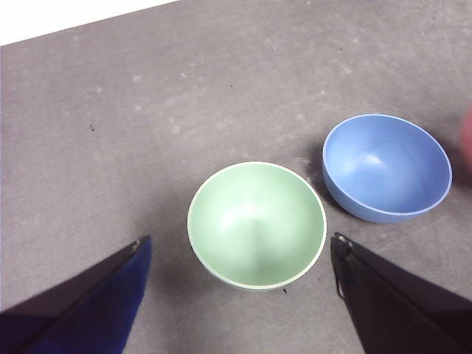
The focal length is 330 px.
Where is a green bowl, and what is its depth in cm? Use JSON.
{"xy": [256, 219], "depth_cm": 43.4}
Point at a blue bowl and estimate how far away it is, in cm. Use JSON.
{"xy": [387, 172], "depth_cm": 46.3}
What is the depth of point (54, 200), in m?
0.464
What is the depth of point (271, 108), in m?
0.557
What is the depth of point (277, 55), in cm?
62.9
